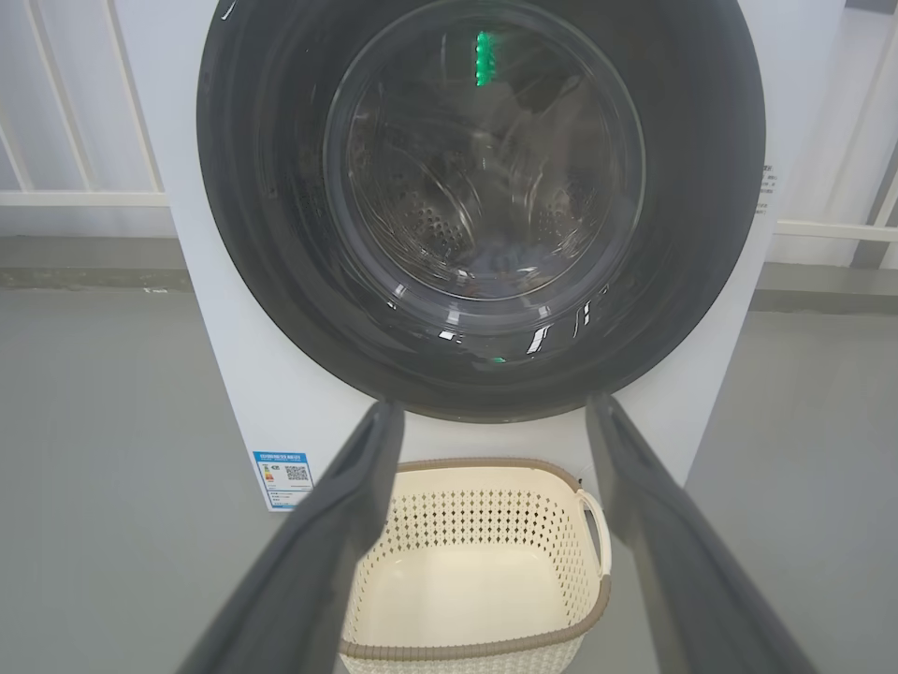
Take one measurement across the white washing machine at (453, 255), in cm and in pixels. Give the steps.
Physical size: about 55.4 cm
Edge pixels: (184, 255), (763, 255)
Size in the image = 763 - 184 = 579 px
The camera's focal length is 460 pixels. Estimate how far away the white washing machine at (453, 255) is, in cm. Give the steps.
Depth = focal length * physical size / size in the image = 460 * 55.4 / 579 = 44.0 cm
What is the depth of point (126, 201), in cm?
97.8
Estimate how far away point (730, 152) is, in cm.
36.3
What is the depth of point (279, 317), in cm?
42.3
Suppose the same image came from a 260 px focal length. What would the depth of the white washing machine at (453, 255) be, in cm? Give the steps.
Depth = focal length * physical size / size in the image = 260 * 55.4 / 579 = 24.9 cm
